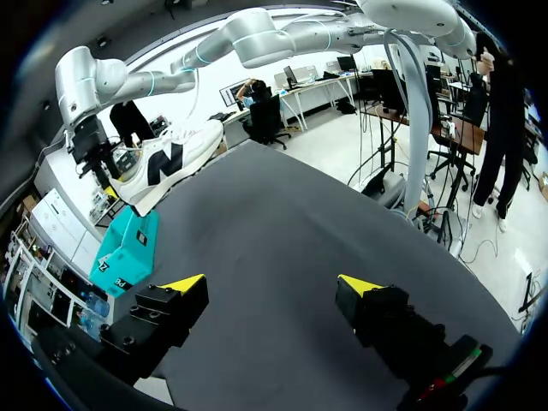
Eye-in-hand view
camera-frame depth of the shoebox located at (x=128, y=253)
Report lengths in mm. 443 mm.
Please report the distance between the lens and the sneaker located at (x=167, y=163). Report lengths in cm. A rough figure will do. Estimated at 32 cm.
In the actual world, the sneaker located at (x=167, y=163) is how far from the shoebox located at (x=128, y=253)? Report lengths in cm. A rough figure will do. The distance is about 37 cm.
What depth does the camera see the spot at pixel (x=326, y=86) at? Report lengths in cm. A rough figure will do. Roughly 332 cm.
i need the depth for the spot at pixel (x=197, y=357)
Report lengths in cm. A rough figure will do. It's roughly 27 cm from the lens.
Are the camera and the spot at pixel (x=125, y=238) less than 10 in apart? nope
